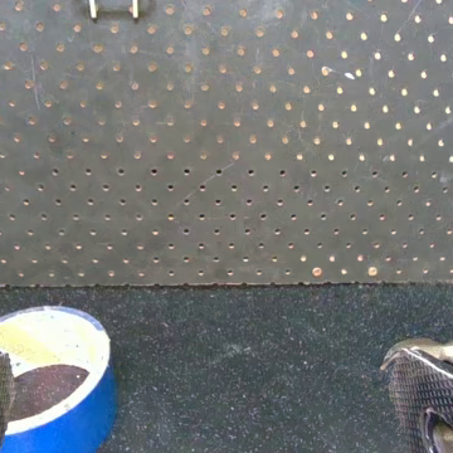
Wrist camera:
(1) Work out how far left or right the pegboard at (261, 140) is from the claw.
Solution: 39 millimeters to the right, more or less.
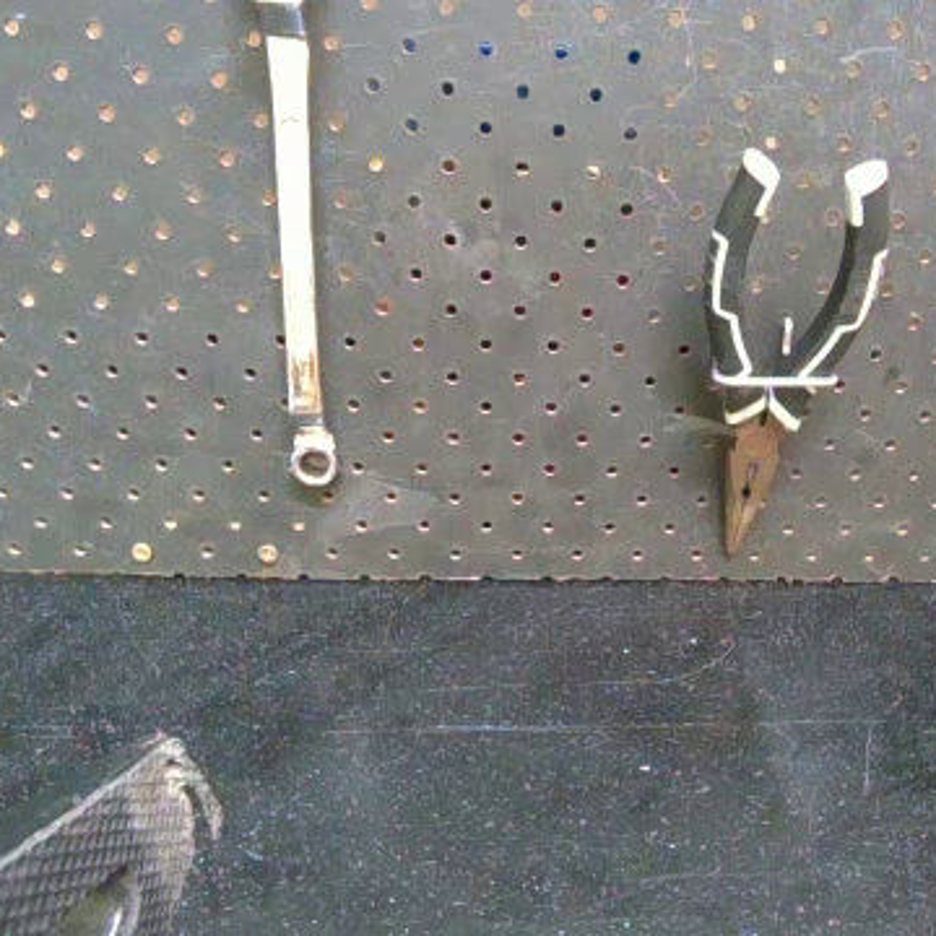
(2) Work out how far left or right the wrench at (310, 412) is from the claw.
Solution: 114 millimeters to the left, more or less.
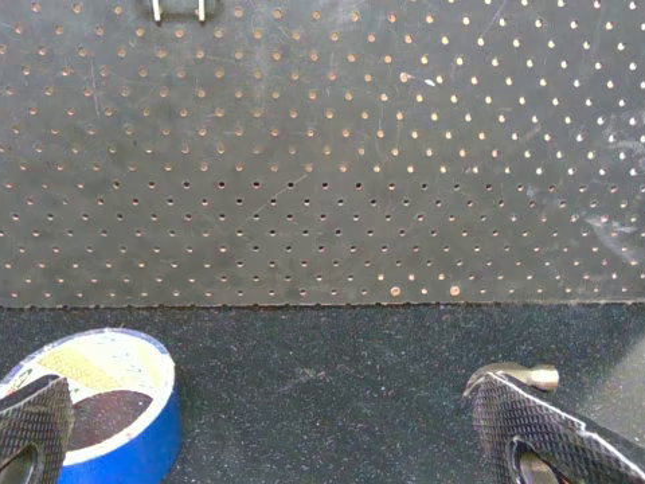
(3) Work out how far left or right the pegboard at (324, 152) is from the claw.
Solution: 30 millimeters to the right, more or less.
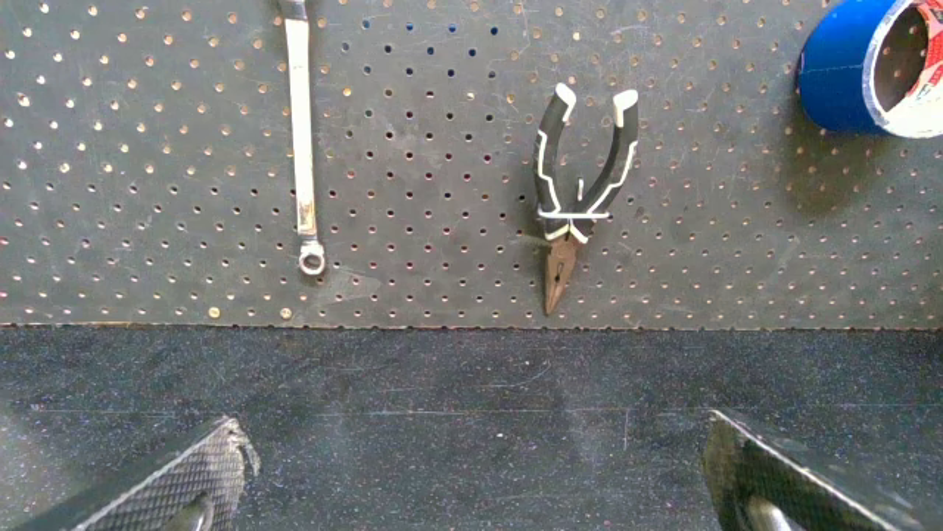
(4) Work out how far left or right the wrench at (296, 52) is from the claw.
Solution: 112 millimeters to the left, more or less.
